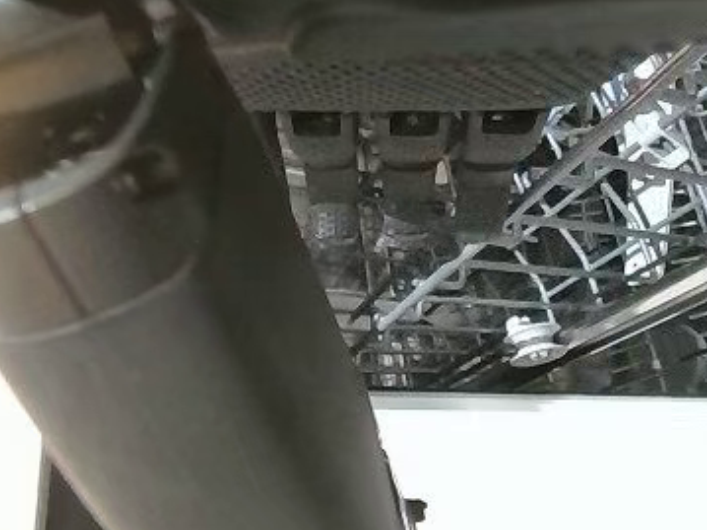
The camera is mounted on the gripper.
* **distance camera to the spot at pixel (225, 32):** 0.065 m
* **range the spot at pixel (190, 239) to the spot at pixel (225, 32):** 0.025 m
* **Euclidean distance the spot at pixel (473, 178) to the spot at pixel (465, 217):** 0.010 m
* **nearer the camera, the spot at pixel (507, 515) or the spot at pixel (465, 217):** the spot at pixel (465, 217)
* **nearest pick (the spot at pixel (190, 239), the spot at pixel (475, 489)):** the spot at pixel (190, 239)
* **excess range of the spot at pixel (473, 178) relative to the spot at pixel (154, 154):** 0.102 m
